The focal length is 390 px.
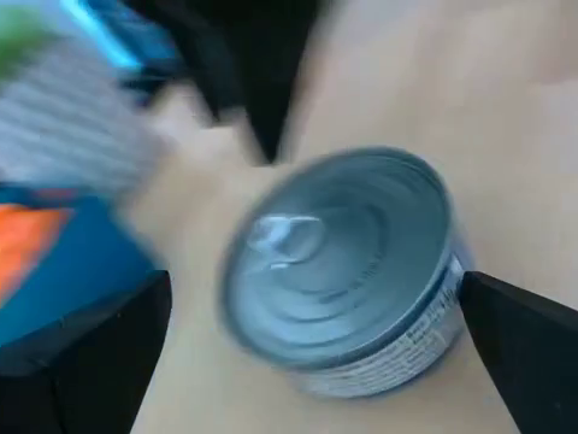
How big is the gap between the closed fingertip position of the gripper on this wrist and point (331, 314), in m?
0.014

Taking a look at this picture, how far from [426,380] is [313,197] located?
0.249ft

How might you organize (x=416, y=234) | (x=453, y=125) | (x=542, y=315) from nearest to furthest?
(x=542, y=315)
(x=416, y=234)
(x=453, y=125)

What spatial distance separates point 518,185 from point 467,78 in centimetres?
9.2

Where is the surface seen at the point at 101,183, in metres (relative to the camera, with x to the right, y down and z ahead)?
(-0.159, -0.028, 0.324)

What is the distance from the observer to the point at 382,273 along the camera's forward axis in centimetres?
11.7

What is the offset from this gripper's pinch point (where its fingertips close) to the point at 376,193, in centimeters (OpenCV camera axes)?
(2.3, -2.8, 2.2)

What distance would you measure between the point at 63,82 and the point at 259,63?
0.873ft

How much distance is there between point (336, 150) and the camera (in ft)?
0.815

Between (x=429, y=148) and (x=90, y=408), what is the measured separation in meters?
0.194

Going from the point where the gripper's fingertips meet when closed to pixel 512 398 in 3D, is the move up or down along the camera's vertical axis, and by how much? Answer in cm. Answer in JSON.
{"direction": "down", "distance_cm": 2.0}

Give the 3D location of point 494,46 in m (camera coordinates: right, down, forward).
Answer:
(0.125, -0.104, 0.241)

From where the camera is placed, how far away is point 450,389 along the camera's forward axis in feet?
0.434

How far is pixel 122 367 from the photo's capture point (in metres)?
0.079

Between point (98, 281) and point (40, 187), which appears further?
point (40, 187)

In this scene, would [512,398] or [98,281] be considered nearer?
[512,398]

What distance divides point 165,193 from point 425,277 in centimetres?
25.2

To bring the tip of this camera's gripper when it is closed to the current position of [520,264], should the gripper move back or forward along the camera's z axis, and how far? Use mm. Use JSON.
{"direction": "forward", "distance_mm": 40}

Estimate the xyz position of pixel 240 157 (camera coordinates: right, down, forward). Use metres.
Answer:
(-0.038, -0.045, 0.297)

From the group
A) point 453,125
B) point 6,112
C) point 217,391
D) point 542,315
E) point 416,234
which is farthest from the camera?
point 6,112

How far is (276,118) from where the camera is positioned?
12.1 centimetres

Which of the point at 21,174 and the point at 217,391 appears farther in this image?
the point at 21,174

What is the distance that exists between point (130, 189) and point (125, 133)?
51 millimetres

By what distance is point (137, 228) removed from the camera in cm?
30.3

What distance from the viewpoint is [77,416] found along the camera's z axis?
65 mm

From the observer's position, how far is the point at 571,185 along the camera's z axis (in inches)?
6.33

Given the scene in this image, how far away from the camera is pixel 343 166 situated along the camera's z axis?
0.469ft
